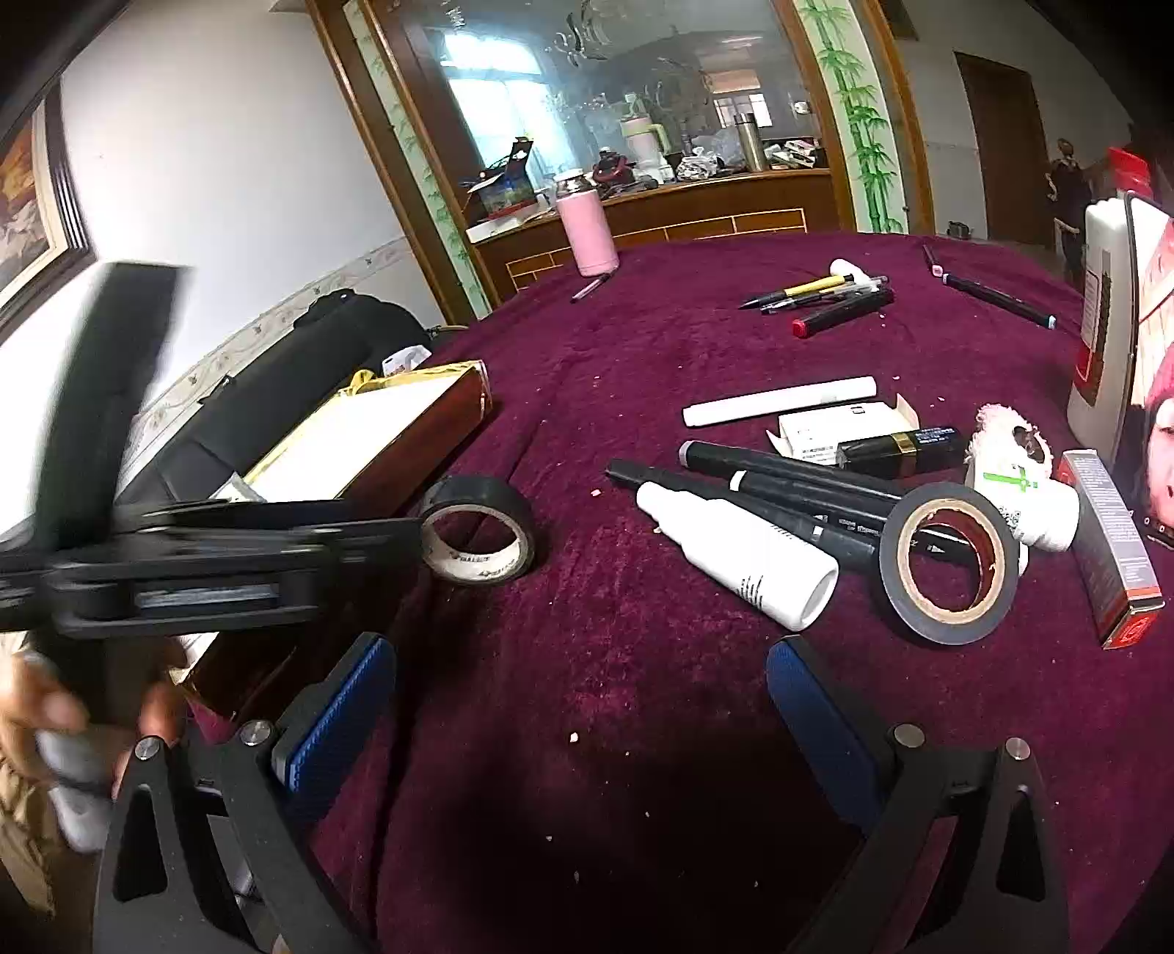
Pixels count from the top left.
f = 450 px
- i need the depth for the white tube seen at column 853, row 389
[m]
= 0.231
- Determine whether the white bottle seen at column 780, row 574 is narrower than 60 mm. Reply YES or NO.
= YES
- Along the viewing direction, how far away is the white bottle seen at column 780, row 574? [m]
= 0.142
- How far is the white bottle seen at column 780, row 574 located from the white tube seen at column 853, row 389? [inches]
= 6.4
